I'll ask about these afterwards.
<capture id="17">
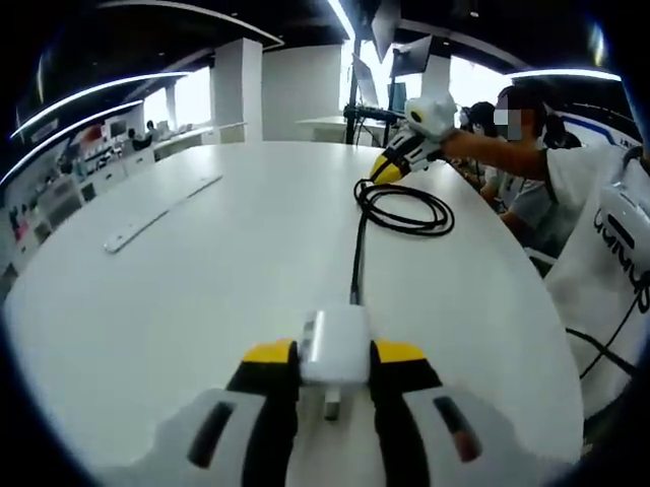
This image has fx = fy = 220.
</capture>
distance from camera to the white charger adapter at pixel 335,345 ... 9.1 centimeters
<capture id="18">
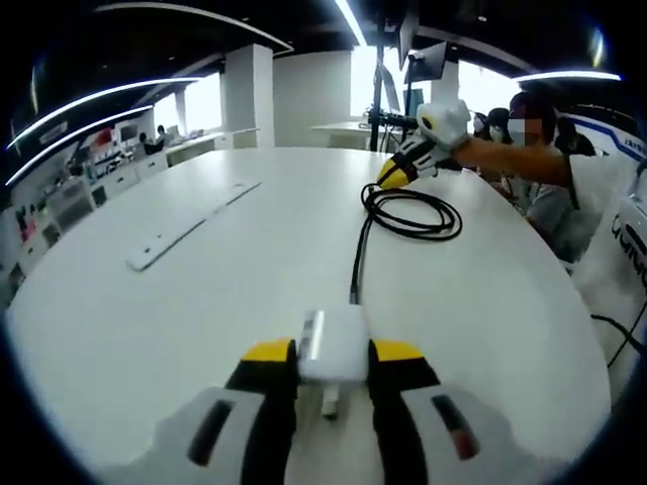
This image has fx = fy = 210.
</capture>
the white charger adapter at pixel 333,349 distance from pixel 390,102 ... 88.3 centimeters
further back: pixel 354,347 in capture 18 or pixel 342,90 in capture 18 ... pixel 342,90 in capture 18
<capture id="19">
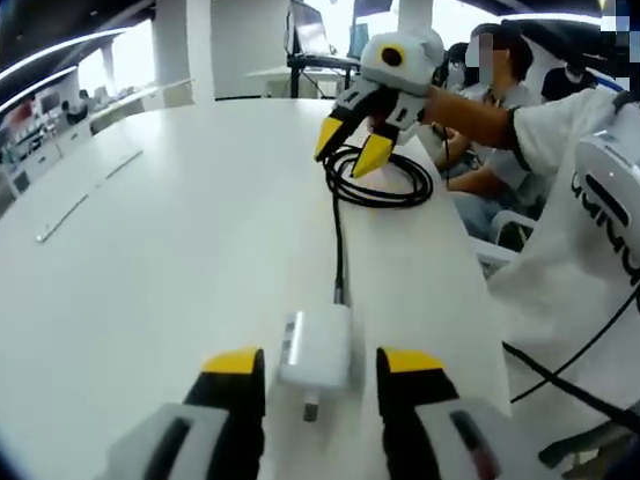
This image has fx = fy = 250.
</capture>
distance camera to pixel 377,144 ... 20.2 centimeters
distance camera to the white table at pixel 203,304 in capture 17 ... 15.1 centimeters
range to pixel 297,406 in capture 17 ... 9.5 centimeters
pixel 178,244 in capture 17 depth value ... 21.4 centimeters
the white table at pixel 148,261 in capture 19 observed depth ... 18.8 centimeters
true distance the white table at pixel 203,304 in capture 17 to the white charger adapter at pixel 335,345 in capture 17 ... 12.3 centimeters
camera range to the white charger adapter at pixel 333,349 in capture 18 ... 8.7 centimeters
